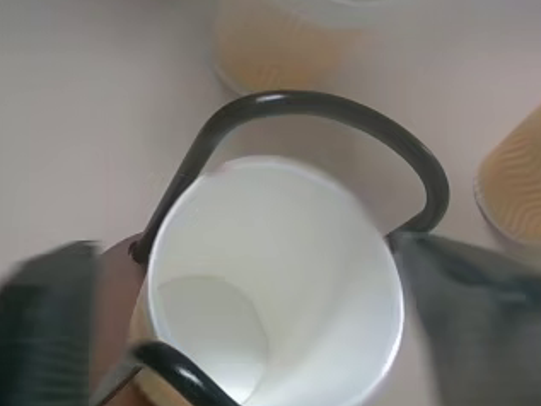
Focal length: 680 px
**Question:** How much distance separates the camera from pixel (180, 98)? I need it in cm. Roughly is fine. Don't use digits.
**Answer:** thirty-one centimetres

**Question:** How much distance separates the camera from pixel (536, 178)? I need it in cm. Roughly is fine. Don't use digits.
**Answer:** thirty-one centimetres

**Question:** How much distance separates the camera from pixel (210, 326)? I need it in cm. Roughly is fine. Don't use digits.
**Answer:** twenty-five centimetres

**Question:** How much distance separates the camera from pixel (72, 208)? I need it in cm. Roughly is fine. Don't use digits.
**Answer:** twenty-seven centimetres

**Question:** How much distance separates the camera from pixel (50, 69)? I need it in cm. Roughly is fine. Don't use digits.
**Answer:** twenty-nine centimetres

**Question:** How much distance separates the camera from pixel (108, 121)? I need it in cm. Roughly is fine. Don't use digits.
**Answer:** twenty-nine centimetres

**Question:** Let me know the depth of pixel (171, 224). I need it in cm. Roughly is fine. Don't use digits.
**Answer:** nineteen centimetres

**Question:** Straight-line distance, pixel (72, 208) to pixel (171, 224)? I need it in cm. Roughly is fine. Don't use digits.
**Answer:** nine centimetres

